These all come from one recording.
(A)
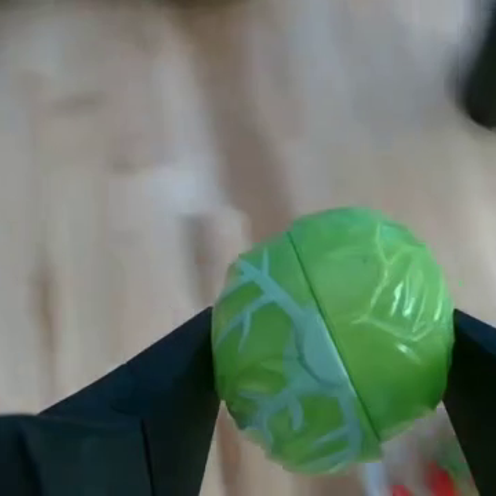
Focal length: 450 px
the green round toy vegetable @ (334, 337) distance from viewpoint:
7.8 cm.
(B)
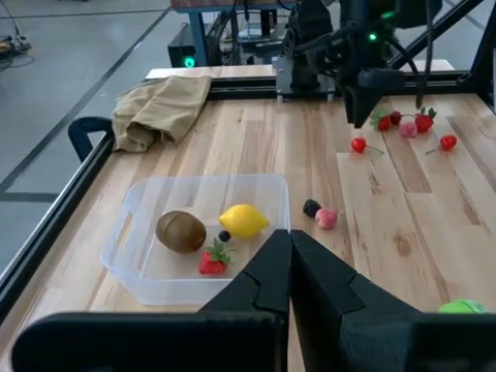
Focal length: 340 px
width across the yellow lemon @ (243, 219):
4.6 cm.
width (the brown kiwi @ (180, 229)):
6.4 cm.
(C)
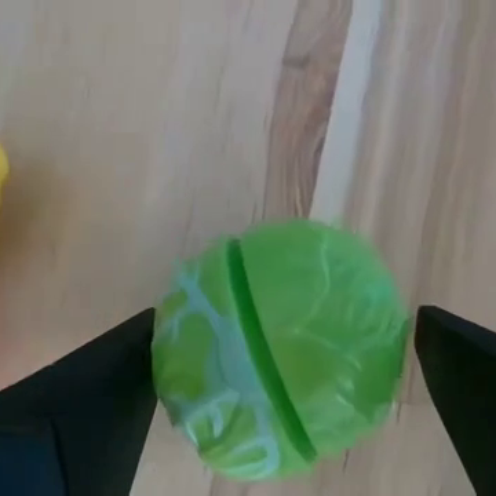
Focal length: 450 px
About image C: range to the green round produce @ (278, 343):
8.0 cm.
